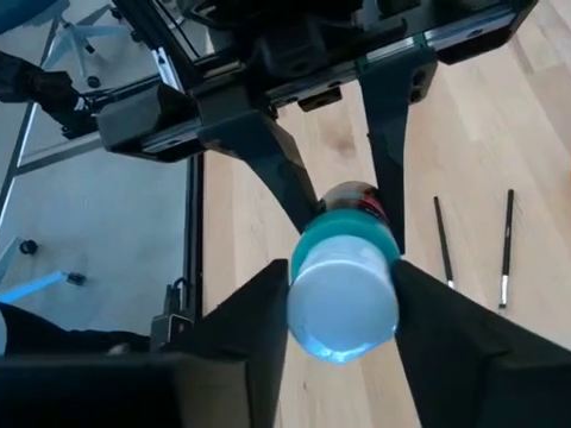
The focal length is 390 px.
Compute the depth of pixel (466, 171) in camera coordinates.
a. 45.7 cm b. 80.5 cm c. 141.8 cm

a.

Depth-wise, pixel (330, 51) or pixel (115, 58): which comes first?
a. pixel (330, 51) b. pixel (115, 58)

a.

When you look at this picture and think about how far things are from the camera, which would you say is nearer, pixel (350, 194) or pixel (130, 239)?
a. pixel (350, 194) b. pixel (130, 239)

a.

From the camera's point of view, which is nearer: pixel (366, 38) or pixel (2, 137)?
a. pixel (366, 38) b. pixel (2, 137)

a.

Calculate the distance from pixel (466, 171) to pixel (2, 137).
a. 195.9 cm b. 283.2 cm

b.

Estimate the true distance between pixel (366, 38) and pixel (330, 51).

1.5 cm

